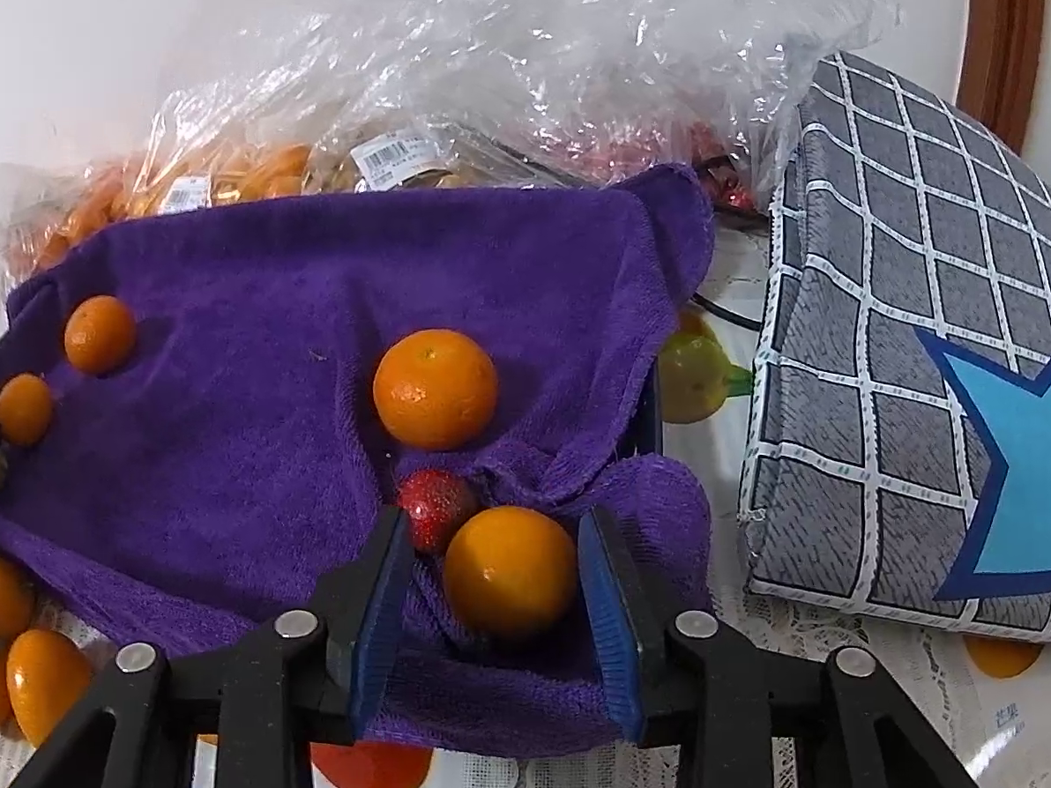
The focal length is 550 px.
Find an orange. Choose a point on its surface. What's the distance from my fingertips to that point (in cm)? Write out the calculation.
Where the fingertips would meet: pixel (499, 533), depth ≈ 12.9 cm
Orange: pixel (433, 385), depth ≈ 16.2 cm
Ahead = object depth - fingertip depth = 16.2 - 12.9 = 3.3 cm
Right of the fingertips ≈ -1.9 cm
Down from the fingertips ≈ -3.6 cm
Total distance = √(ahead² + right² + down²) = √(3.3² + (-1.9)² + (-3.6)²) = 5.2 cm
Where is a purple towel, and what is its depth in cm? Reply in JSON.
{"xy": [183, 501], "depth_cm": 16.9}
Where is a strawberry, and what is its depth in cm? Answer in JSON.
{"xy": [438, 501], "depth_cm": 14.2}
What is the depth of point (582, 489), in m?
0.144
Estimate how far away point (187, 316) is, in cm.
24.8
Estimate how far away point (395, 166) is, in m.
0.280
